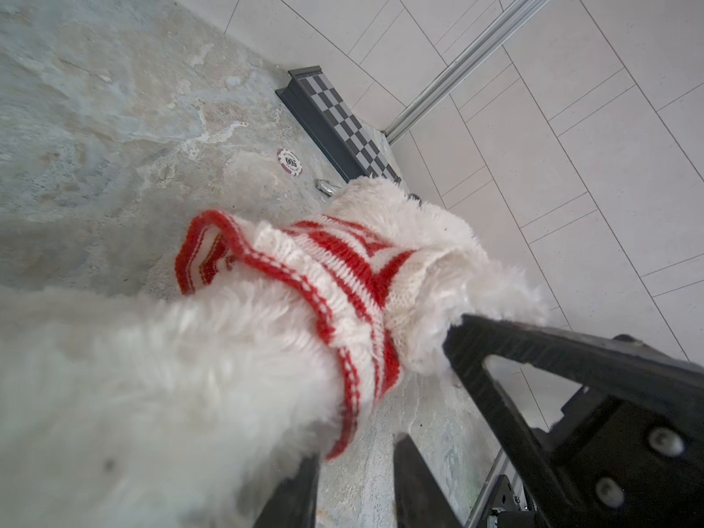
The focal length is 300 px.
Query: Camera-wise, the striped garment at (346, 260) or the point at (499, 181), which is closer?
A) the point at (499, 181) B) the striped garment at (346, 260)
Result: B
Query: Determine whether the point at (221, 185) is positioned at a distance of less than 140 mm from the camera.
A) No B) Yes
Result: A
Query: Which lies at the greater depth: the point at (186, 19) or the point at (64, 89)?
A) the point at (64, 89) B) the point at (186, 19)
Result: B
